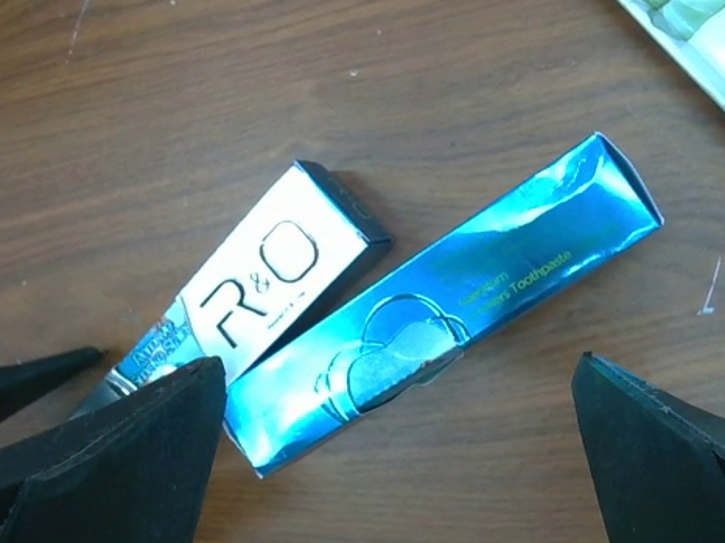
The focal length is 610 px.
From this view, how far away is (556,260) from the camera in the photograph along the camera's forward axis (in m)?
0.210

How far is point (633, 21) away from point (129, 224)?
25.9cm

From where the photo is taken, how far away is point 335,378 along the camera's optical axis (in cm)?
24.0

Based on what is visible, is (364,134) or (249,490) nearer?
(364,134)

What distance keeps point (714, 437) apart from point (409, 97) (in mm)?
217

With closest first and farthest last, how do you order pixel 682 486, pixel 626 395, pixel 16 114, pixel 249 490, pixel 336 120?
pixel 682 486, pixel 626 395, pixel 336 120, pixel 249 490, pixel 16 114

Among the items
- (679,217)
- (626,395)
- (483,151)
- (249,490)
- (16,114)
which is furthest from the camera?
(16,114)

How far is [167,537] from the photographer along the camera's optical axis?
116 millimetres

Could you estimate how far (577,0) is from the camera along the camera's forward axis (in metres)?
0.249

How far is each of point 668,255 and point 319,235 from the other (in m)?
0.141

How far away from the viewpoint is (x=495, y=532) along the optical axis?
26.8 cm

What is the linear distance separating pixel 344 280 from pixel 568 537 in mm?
149

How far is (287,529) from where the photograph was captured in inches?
12.01

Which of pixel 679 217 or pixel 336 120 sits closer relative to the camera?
pixel 679 217

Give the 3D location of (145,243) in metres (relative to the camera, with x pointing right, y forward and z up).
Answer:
(-0.113, 0.328, 0.014)

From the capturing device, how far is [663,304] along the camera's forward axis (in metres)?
0.241

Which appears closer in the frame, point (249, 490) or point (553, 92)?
point (553, 92)

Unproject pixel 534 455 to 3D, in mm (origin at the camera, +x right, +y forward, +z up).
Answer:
(75, 261, -81)

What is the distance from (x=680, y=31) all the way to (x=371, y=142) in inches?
5.28

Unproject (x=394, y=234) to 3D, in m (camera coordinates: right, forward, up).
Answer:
(0.015, 0.280, 0.017)

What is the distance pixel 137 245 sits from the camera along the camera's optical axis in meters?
0.329

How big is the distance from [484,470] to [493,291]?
0.319ft

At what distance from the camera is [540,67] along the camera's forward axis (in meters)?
0.255
